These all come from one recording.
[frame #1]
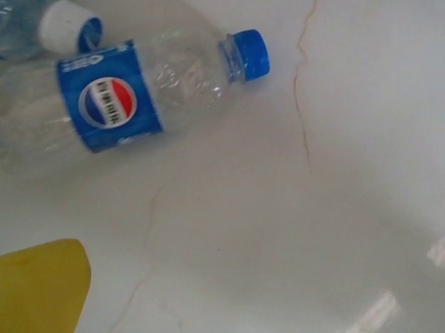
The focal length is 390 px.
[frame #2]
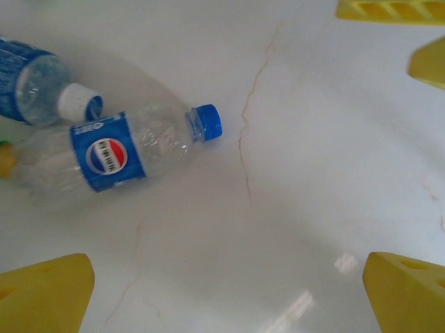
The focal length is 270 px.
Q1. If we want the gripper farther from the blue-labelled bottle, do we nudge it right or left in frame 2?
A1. right

